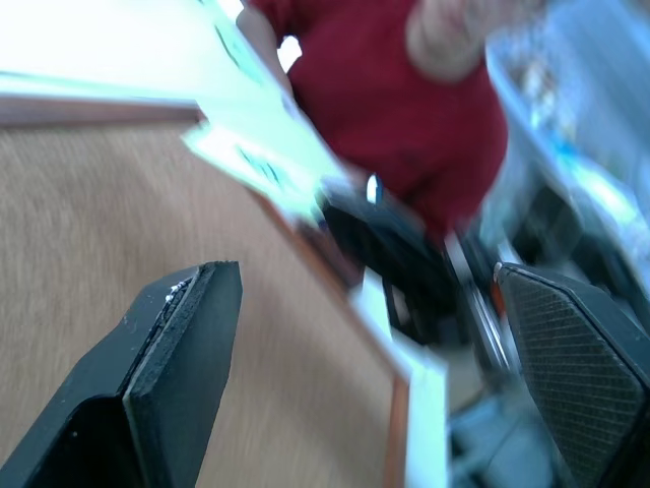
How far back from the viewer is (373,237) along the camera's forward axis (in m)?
0.19

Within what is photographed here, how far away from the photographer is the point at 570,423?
0.07 m

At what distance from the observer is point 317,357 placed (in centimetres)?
27.0

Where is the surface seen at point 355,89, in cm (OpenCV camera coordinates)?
(5.6, -27.5, 70.2)

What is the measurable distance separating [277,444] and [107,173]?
16.2 cm

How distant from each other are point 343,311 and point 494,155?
0.56 meters

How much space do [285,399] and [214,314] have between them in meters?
0.15

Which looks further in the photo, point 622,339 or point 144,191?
point 144,191

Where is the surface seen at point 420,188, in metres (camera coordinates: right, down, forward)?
(0.190, -0.114, 0.788)

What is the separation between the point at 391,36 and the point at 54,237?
66.0cm

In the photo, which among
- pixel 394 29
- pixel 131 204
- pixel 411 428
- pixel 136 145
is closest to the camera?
pixel 131 204

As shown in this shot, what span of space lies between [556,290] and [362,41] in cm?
70.6

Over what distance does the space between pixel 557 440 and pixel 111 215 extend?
19.4 cm

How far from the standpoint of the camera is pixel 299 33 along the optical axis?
2.519 ft

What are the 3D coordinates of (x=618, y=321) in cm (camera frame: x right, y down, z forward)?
(5.1, 1.3, 6.8)

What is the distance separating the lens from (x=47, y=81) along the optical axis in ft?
0.72

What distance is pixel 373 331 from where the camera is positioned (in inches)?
14.26

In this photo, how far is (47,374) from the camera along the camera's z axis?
13.1 cm

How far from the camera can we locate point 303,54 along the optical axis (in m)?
0.74

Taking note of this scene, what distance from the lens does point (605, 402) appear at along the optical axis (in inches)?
2.52

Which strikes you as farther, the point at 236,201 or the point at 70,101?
the point at 236,201

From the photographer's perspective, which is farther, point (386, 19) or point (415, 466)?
point (386, 19)

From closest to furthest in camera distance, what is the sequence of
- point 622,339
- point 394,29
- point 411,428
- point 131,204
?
point 622,339 < point 131,204 < point 411,428 < point 394,29
